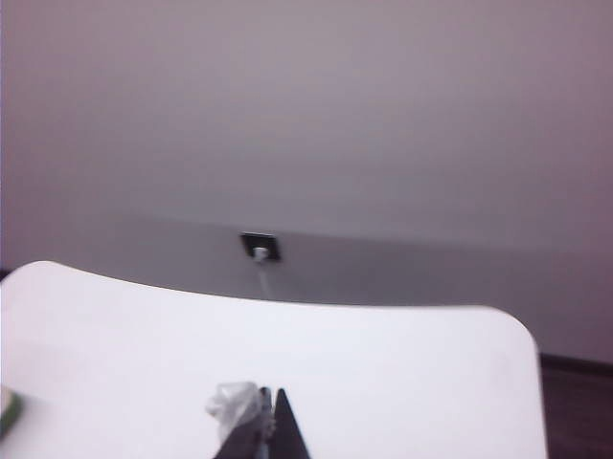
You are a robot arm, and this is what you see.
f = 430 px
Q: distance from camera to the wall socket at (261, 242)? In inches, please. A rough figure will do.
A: Looks like 40 in.
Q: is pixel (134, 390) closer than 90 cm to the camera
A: yes
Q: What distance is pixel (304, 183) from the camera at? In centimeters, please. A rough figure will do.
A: Looks like 85 cm.
